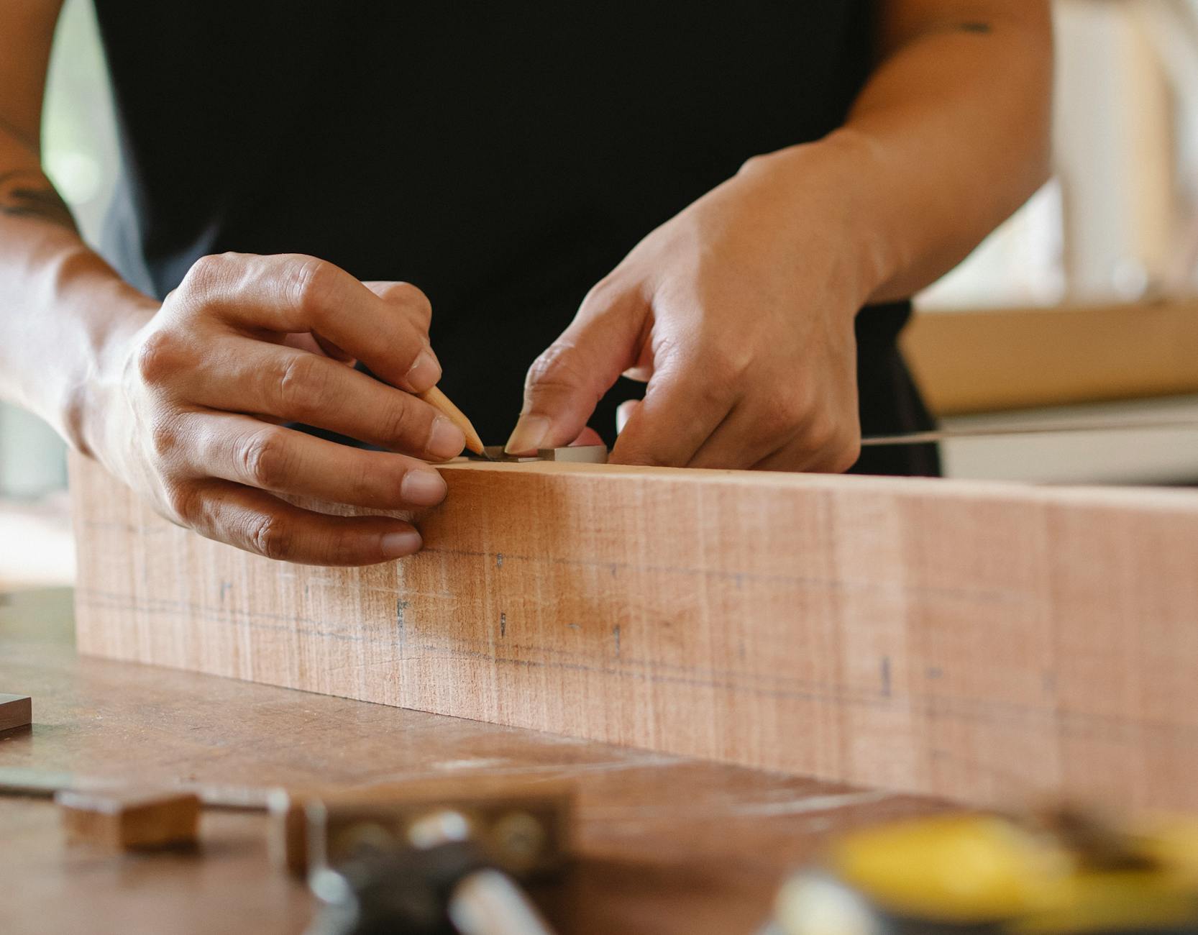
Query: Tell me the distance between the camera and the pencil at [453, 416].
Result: I'd estimate 65.5 centimetres.
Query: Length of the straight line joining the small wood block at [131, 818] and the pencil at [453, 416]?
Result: Straight line: 20.0 centimetres.
